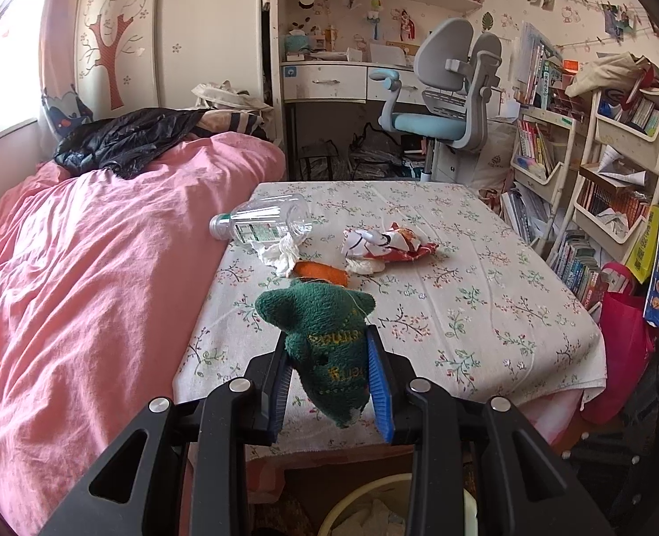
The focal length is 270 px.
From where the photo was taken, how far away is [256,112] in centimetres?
99.3

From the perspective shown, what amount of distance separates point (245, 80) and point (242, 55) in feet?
0.437

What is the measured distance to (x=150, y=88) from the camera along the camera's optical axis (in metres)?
0.941

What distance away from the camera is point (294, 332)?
0.104 metres

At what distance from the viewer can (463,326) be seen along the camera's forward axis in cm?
25.9

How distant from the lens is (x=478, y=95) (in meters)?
0.684

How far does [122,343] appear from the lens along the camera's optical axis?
0.635ft

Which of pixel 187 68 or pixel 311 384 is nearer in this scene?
pixel 311 384

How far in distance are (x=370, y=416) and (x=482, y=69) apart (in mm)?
986

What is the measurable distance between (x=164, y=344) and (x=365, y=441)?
21.2 centimetres

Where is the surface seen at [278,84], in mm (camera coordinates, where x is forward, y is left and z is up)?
(1042, 233, 850)

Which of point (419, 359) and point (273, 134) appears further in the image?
point (273, 134)

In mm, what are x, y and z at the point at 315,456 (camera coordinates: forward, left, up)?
(333, 20, -278)

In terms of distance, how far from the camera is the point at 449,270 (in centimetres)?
33.8

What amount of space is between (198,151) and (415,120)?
0.741 meters

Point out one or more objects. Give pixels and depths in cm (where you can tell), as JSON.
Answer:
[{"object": "green knitted sock-like cloth", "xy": [323, 331], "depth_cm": 10.4}, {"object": "black jacket", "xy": [125, 141], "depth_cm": 63.9}, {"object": "pink duvet", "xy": [85, 264]}, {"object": "desk chair", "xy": [443, 96], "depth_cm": 78.0}, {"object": "floral-covered table", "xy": [483, 331], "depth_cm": 25.1}, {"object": "clear plastic bottle", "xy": [261, 220]}]

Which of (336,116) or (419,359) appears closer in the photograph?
(419,359)

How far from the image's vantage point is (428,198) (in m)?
0.528
